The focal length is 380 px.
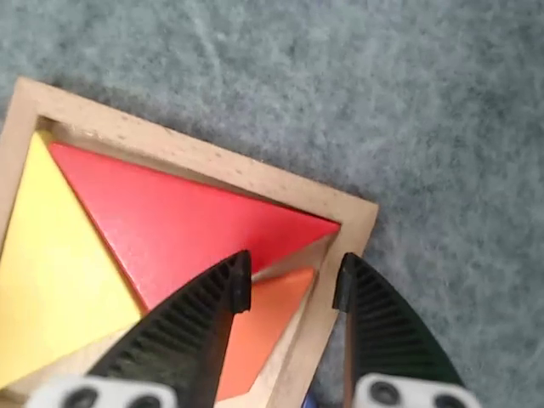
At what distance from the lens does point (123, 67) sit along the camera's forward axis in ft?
0.43

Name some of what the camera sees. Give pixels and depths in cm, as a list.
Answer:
- red triangle [195,229]: 12.8 cm

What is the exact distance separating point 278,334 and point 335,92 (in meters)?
0.08

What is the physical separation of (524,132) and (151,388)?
0.13 meters

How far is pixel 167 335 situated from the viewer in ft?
0.30

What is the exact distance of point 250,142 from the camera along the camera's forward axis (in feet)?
0.43

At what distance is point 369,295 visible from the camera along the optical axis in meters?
0.10

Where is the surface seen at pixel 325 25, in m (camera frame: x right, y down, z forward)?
(0.019, -0.057, 0.127)

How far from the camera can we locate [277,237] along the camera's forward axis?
0.13 m

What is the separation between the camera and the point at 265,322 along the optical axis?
5.24 inches

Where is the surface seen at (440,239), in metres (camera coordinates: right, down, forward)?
(0.060, 0.014, 0.134)

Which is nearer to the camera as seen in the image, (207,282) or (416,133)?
(207,282)

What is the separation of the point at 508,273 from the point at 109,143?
0.14 meters

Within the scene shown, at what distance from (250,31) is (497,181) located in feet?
0.32

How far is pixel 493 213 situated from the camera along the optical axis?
0.13 metres

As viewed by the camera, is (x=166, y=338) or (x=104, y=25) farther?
(x=104, y=25)

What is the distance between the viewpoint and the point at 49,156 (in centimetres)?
12.7
